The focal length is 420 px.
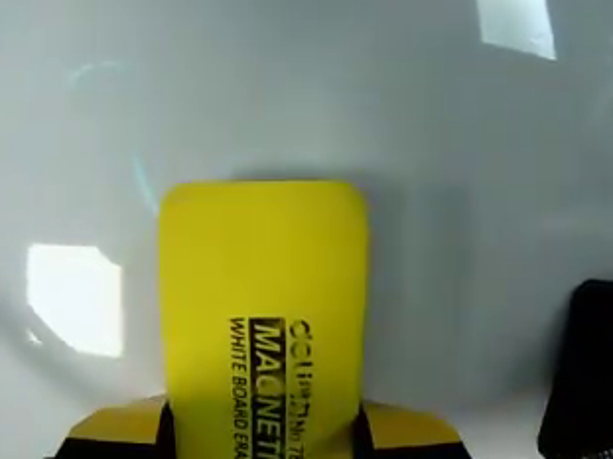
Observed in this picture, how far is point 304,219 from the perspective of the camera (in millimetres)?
89

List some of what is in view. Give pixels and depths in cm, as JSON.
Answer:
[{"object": "eraser", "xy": [265, 333], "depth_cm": 8.7}]

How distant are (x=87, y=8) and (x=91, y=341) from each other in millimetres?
114

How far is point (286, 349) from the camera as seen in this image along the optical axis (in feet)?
0.286

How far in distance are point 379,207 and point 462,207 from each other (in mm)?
28

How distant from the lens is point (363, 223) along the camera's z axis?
9.2 centimetres

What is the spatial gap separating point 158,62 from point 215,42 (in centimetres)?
1.9

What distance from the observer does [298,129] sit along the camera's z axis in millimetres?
122

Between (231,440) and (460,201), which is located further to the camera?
(460,201)

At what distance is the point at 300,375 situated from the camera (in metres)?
0.088

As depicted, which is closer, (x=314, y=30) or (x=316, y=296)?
(x=316, y=296)

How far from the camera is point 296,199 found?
0.292 ft

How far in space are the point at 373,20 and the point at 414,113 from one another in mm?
34

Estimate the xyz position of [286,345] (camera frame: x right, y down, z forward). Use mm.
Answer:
(-4, 25, 87)

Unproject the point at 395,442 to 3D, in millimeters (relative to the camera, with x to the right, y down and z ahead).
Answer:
(19, 44, 78)

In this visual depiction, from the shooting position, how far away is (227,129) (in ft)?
0.393

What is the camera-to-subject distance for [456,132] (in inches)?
4.96
